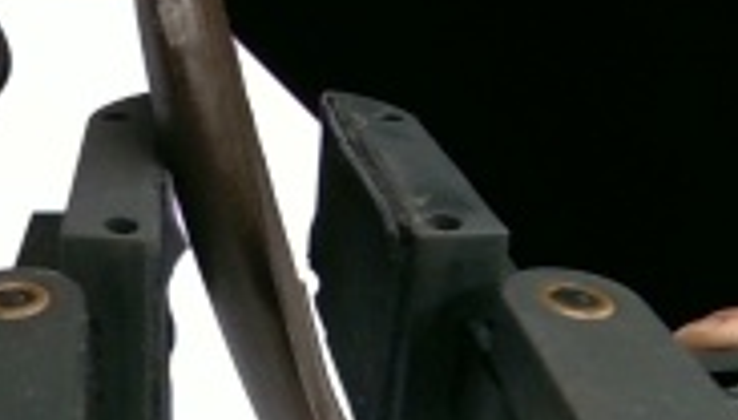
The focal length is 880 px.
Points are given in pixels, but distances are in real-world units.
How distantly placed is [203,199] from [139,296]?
0.086 ft

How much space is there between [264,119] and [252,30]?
0.864 meters

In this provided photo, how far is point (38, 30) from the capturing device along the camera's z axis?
0.474 metres

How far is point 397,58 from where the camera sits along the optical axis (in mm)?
1293

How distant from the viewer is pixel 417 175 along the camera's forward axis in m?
0.094

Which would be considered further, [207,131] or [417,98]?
[417,98]

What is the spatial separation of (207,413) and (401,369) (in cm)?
27.7

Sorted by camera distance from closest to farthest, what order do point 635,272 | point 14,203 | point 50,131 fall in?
1. point 14,203
2. point 50,131
3. point 635,272

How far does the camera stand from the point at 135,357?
8.1 centimetres

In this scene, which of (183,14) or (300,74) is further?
(300,74)

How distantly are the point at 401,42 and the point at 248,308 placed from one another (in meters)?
1.200

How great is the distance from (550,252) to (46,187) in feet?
3.006

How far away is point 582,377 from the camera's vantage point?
0.068m

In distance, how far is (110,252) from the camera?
0.257ft

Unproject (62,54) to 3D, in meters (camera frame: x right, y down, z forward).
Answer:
(-0.173, -0.088, 0.472)

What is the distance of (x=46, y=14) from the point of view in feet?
1.618

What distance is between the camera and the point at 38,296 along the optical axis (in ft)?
0.234

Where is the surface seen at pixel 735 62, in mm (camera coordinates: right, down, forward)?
(408, -170, 1091)

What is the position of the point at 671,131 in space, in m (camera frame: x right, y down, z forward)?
(0.351, -0.096, 1.132)

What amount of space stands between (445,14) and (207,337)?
3.096 ft

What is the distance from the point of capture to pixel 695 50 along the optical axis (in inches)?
43.66

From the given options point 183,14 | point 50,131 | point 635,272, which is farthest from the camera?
point 635,272
